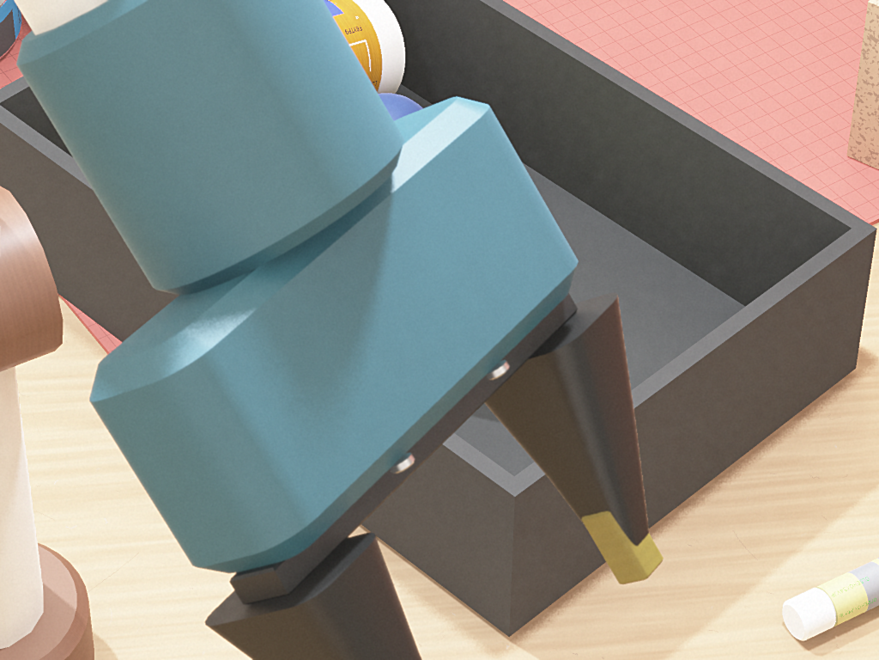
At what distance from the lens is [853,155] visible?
1.268 m

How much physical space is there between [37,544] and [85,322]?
18.3 centimetres

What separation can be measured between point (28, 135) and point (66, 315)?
81 millimetres

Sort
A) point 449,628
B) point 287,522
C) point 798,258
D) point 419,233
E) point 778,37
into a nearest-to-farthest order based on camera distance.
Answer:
point 287,522, point 419,233, point 449,628, point 798,258, point 778,37

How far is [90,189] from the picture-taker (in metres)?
1.137

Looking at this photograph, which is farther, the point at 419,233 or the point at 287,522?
the point at 419,233

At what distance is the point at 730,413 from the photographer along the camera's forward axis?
1.113 metres

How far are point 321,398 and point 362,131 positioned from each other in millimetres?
49

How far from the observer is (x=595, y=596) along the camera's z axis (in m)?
1.091

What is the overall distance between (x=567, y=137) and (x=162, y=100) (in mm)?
714

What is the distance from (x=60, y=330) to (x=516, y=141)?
0.367m

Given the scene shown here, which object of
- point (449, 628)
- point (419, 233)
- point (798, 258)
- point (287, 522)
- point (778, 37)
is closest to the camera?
point (287, 522)

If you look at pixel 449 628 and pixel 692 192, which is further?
pixel 692 192

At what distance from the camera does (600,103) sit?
120.0 centimetres

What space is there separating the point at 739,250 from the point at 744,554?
0.139 meters

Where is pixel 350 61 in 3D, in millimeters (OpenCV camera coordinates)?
(-16, -50, 543)

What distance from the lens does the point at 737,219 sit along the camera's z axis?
1.173 metres

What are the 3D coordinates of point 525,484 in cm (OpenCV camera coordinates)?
(3.0, 5.4, 102.6)

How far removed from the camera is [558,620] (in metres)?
1.082

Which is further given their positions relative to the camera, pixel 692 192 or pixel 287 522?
pixel 692 192

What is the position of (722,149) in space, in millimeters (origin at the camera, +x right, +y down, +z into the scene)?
(112, -71, 1158)

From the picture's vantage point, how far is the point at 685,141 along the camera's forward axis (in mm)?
1172

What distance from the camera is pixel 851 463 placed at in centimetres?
114.1
